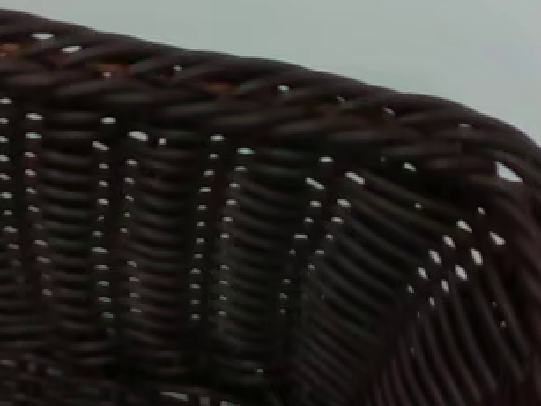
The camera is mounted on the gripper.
Q: What depth would a depth sensor at the camera report for the basket at x=178, y=323 in centimeters? Return JSON.
A: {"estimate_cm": 26.0}
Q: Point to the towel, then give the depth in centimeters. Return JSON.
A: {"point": null, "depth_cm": null}
